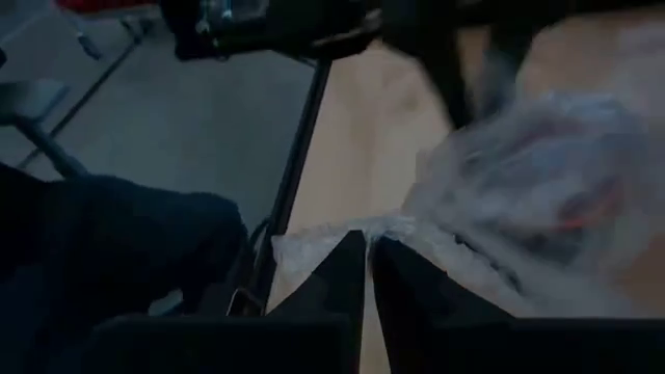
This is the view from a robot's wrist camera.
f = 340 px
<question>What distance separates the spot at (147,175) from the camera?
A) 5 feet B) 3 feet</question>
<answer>A) 5 feet</answer>
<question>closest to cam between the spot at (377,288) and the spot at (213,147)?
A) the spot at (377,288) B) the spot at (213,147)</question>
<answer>A) the spot at (377,288)</answer>
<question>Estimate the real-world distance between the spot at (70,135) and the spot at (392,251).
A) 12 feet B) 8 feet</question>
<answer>B) 8 feet</answer>
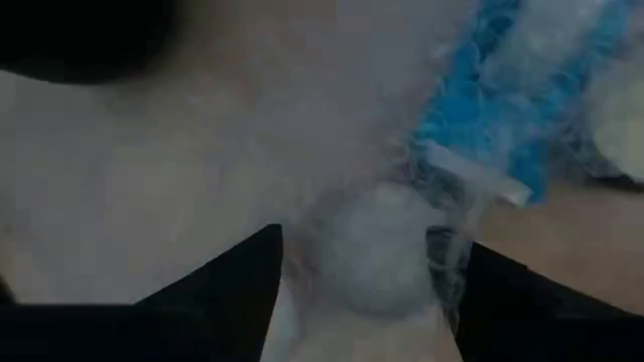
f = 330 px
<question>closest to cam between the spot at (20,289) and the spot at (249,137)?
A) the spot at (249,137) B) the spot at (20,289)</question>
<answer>A) the spot at (249,137)</answer>
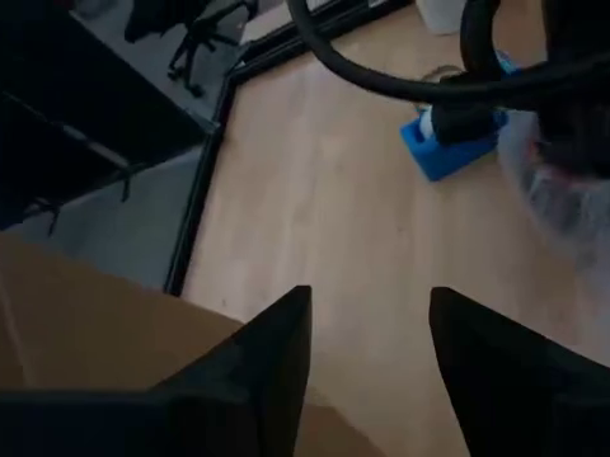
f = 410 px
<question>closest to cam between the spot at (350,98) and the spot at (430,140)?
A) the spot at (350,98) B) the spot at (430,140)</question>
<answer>B) the spot at (430,140)</answer>
